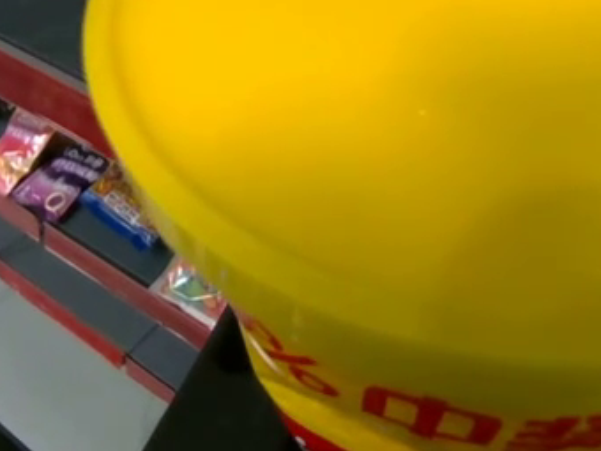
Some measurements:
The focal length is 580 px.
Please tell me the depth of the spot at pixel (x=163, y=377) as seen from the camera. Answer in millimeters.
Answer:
Approximately 1192 millimeters.
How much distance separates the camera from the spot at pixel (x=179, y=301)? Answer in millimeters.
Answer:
811 millimeters.
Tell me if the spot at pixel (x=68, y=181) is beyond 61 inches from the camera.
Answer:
no
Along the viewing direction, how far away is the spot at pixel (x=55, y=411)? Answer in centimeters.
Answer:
Somewhere near 129.7 centimeters.
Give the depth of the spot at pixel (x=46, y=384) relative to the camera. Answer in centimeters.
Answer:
Estimated at 133.2 centimeters.
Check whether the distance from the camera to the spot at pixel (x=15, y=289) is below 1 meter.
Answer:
no
